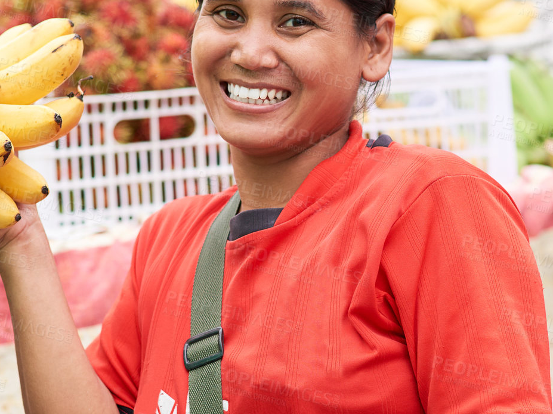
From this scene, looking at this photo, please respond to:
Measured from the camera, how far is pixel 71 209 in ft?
7.80

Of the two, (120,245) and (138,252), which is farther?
(120,245)

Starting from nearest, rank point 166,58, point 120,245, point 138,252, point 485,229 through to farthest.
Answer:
point 485,229
point 138,252
point 120,245
point 166,58

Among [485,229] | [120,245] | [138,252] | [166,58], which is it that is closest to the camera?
[485,229]

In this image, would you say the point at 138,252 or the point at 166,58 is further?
the point at 166,58

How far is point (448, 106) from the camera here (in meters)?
2.56

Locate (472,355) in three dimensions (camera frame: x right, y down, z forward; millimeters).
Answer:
(241, 183, 1127)

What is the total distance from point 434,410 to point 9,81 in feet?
2.49

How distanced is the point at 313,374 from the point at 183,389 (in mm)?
246

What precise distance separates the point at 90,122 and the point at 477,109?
41.9 inches

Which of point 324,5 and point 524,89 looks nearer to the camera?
point 324,5

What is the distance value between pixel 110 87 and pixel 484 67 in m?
1.04

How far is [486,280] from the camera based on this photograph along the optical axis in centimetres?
115

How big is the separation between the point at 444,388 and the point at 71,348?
1.92 ft

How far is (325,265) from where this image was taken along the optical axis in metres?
1.23

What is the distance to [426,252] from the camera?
46.6 inches

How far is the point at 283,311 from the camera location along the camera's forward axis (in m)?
1.25

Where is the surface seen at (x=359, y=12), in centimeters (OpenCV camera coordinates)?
(12, -29, 136)

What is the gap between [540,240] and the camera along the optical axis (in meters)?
2.50

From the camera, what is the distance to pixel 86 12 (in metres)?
2.69

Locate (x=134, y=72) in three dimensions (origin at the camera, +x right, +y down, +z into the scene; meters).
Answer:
(-0.40, -0.37, 2.54)

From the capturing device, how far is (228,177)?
2.47 meters

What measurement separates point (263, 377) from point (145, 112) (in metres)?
1.20
